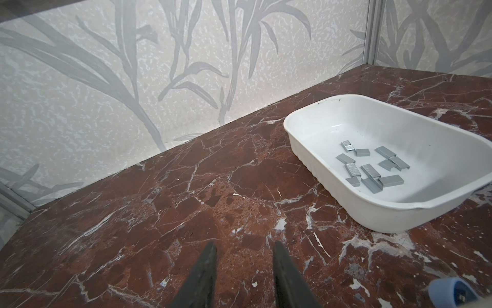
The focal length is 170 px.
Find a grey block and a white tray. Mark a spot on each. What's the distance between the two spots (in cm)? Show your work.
Grey block: pixel (393, 180), depth ≈ 24.5 cm
White tray: pixel (446, 154), depth ≈ 22.3 cm
Offset in the image plane ≈ 6.0 cm
Depth offset = 24.5 - 22.3 = 2.2 cm
Straight-line distance = √(offset in the image plane² + depth offset²) = √(6.0² + 2.2²) = 6.4 cm
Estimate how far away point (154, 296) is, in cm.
22.1
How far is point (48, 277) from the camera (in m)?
0.29
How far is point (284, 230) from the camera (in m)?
0.24
